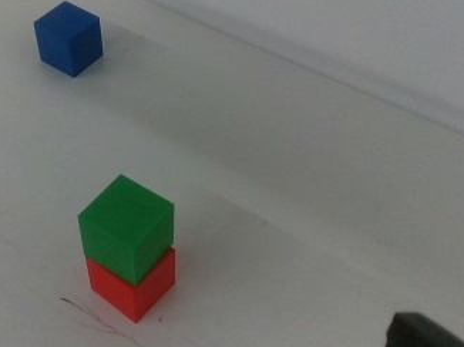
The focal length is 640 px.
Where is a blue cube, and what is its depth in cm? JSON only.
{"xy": [69, 39], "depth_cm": 65.9}
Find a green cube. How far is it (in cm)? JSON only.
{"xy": [125, 218], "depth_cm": 44.9}
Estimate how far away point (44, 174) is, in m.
0.612
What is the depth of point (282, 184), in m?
0.604
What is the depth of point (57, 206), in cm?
58.6
